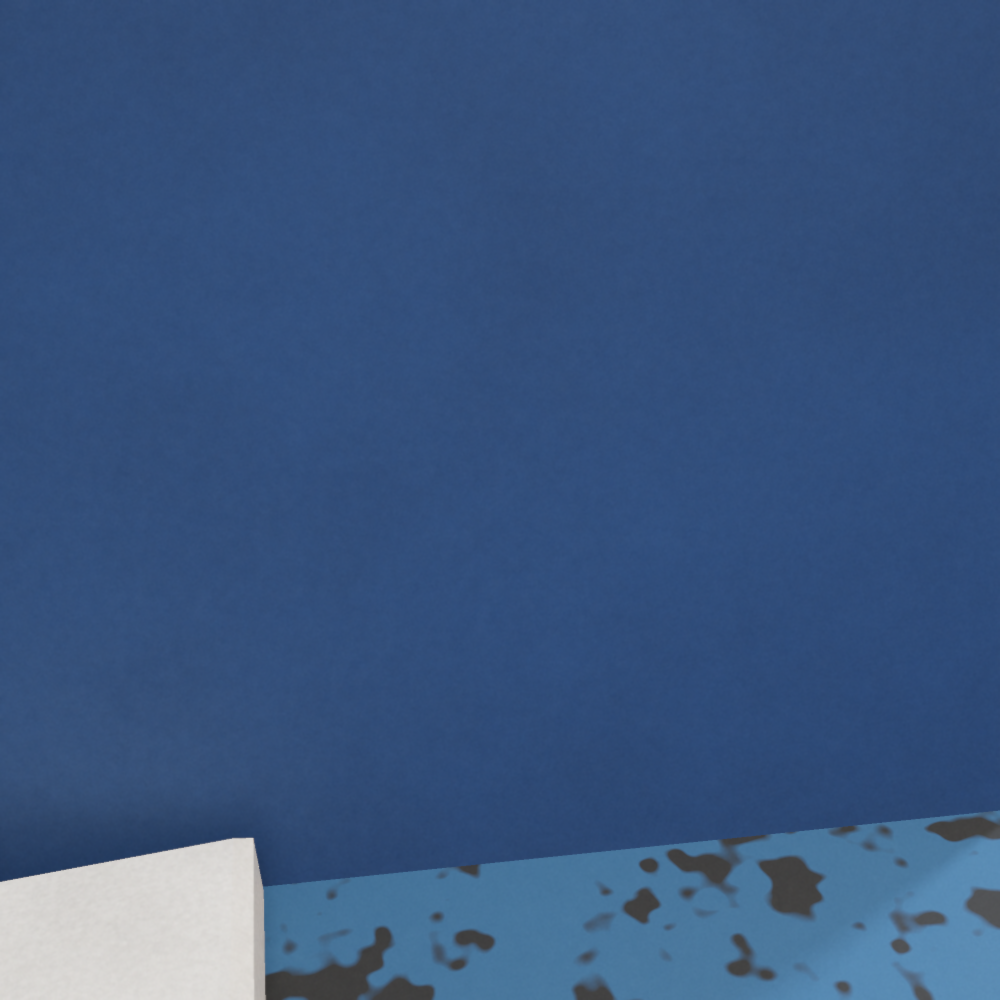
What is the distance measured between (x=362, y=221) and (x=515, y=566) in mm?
41

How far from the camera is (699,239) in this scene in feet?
0.37

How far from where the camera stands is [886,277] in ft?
0.38

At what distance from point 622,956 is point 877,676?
0.04m

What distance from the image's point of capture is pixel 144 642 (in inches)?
4.93

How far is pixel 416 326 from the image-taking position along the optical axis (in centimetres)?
11.4

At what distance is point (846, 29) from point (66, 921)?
119 mm

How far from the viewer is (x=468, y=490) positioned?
12.1 centimetres

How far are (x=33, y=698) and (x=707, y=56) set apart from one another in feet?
0.32

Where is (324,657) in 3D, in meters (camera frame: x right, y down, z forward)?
(-0.020, 0.018, 0.128)

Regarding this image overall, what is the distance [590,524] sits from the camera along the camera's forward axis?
0.12 meters

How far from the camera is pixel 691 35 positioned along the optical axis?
0.344ft

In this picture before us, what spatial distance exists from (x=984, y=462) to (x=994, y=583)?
0.051 ft

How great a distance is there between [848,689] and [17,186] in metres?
0.10

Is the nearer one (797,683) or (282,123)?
(282,123)

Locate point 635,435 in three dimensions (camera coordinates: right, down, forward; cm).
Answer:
(1.4, -0.7, 12.0)

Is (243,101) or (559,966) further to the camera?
(559,966)

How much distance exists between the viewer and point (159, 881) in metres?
0.12

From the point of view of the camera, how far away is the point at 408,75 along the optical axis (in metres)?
0.10

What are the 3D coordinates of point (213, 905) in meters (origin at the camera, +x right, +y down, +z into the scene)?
(-0.030, 0.043, 0.120)

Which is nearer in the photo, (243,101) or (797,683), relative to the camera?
(243,101)
